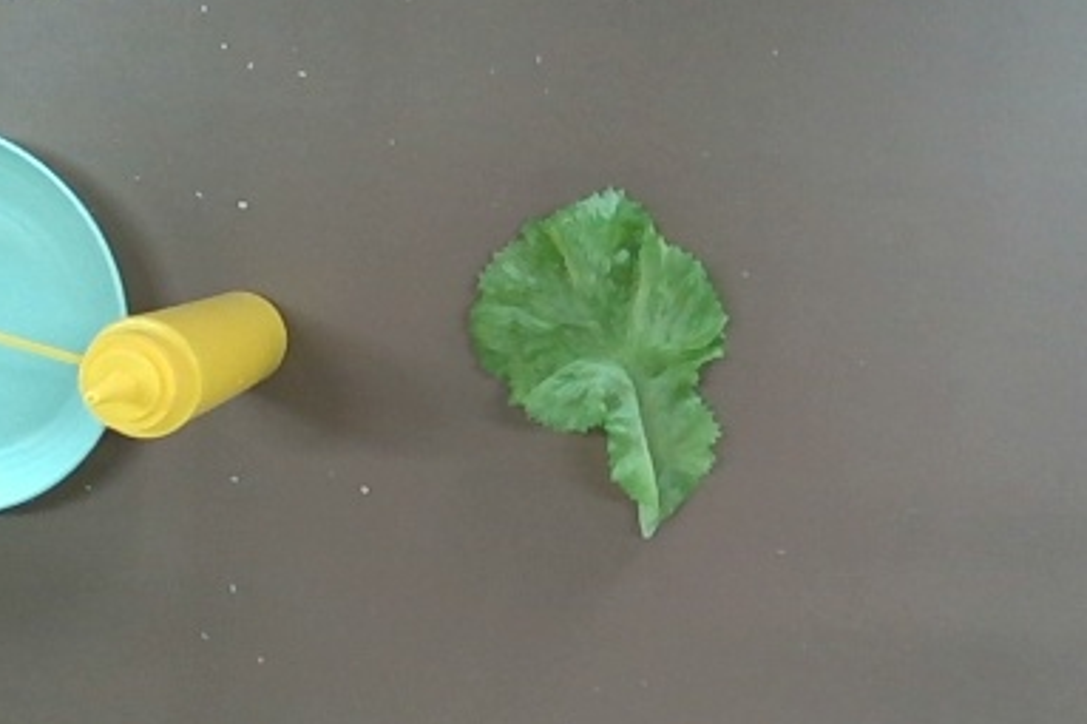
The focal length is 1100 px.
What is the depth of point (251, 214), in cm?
55.2
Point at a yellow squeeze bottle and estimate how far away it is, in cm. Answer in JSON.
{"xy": [163, 370], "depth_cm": 41.7}
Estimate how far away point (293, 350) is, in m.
0.56
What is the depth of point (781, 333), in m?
0.55
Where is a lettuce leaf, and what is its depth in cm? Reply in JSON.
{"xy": [597, 316], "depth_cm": 54.4}
